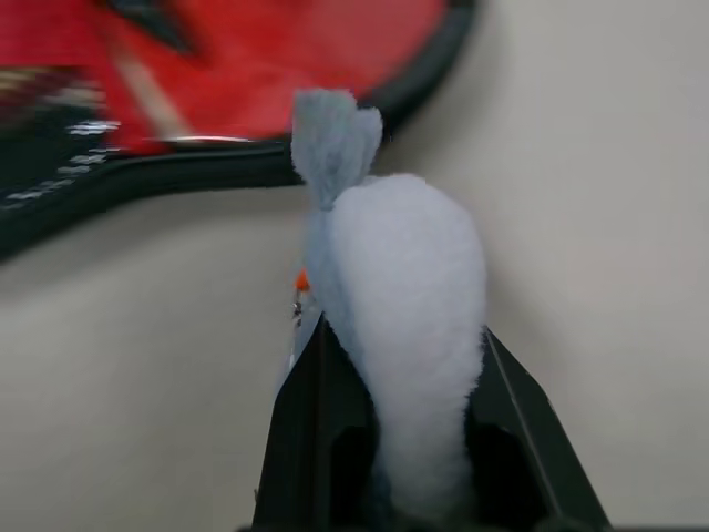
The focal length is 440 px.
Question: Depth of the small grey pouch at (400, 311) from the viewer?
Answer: 61 mm

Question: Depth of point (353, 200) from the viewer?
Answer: 72 mm

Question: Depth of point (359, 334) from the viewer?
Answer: 64 mm

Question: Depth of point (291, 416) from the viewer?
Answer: 61 mm

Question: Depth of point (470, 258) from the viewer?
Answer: 67 mm

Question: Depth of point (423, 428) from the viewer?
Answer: 60 mm

